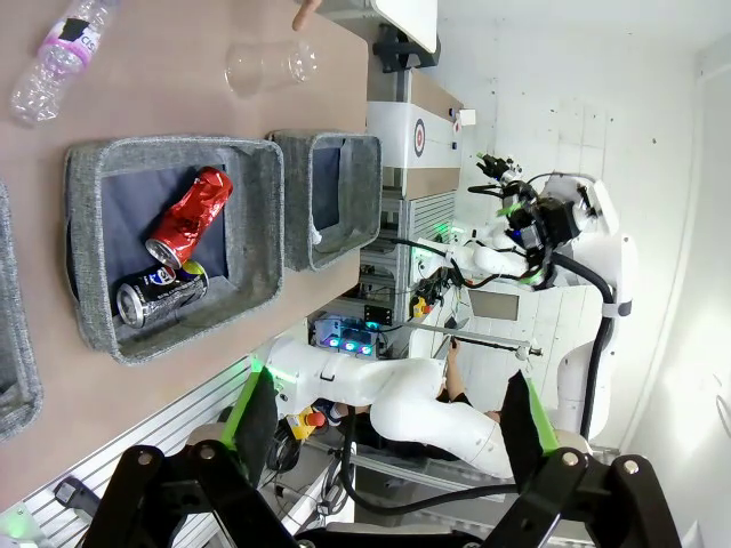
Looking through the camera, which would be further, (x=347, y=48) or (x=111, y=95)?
(x=347, y=48)

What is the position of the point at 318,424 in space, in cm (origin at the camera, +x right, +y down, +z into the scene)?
(-13.8, 38.4, 105.0)

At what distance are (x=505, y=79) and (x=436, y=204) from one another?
1.603 metres

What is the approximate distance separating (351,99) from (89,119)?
2.009 feet

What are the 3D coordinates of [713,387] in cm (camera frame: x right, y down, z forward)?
(224.6, 70.9, 198.1)

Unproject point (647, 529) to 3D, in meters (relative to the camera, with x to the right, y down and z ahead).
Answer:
(0.061, 0.055, 0.065)

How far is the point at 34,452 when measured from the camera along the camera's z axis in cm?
30.9

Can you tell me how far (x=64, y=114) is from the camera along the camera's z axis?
1.007ft

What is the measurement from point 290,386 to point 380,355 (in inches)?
67.52

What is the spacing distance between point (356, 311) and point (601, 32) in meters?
2.852

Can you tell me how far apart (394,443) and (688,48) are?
3.751 m

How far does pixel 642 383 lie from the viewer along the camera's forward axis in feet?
10.580

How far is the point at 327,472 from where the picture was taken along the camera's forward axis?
1.143m

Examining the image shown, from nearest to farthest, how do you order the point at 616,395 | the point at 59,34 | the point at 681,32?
the point at 59,34, the point at 681,32, the point at 616,395

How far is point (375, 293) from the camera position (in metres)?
2.225

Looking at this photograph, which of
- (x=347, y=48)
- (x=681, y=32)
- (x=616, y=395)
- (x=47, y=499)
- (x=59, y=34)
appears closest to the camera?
(x=59, y=34)

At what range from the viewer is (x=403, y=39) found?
2.932 meters

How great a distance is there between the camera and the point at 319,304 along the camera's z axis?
868mm

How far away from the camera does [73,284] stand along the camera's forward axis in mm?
342

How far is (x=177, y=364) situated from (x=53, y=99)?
37.6 centimetres

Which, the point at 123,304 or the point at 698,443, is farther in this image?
the point at 698,443

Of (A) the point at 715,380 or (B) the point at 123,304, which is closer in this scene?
(B) the point at 123,304

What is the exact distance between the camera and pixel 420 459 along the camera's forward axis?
105.54 inches
